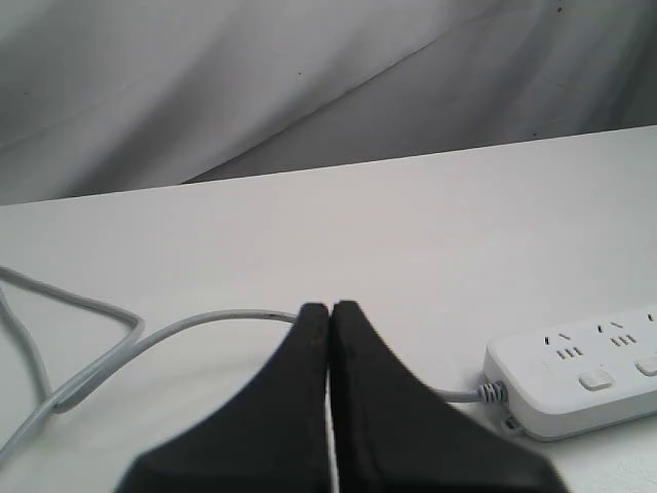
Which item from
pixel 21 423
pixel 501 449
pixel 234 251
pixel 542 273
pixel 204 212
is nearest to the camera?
pixel 501 449

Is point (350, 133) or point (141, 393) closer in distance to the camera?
point (141, 393)

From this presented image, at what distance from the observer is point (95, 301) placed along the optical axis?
1.467ft

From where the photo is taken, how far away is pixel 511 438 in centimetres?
31.5

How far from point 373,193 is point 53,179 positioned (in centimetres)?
54.8

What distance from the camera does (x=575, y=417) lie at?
11.86 inches

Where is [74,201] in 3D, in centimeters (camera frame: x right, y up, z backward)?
(-31.0, 2.7, -62.7)

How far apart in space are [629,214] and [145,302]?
0.508 metres

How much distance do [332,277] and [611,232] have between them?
0.965 feet

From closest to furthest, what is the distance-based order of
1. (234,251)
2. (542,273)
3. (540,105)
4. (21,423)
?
(21,423) → (542,273) → (234,251) → (540,105)

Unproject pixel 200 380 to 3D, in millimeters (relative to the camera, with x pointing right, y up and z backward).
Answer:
(-91, -113, -365)

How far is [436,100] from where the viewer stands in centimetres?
99.8

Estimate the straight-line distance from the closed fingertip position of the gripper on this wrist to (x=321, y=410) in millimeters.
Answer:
47

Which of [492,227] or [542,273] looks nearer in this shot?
[542,273]

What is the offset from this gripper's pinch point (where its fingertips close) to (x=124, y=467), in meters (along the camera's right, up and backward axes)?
(-0.123, -0.115, -0.188)

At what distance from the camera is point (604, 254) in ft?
1.602

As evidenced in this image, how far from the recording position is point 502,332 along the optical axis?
0.396 meters

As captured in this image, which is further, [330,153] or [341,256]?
[330,153]

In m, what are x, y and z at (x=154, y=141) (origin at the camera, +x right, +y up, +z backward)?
(-0.290, 0.139, -0.854)

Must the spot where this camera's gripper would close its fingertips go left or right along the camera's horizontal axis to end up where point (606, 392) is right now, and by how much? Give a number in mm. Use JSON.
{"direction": "right", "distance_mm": 167}

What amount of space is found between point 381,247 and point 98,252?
0.953 feet

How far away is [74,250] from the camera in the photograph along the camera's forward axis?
0.528 meters

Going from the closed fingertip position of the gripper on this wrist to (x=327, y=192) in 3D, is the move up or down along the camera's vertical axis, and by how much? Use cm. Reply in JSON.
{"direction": "up", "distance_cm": 7.1}

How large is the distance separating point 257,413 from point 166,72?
0.818 meters

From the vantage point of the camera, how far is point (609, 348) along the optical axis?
33.9cm

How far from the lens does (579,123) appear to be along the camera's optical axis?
113.3 cm

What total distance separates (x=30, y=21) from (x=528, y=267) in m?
0.726
